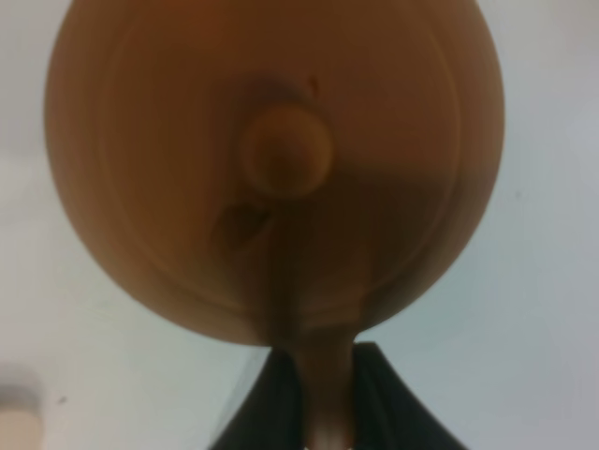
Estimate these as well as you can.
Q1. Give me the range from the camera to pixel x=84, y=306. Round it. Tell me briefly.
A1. Depth: 27 centimeters.

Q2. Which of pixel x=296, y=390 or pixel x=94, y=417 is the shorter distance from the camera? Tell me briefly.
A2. Pixel x=296, y=390 is closer.

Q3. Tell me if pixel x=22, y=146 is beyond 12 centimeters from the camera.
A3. yes

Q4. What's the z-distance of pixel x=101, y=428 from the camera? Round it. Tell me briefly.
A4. Roughly 35 centimeters from the viewpoint.

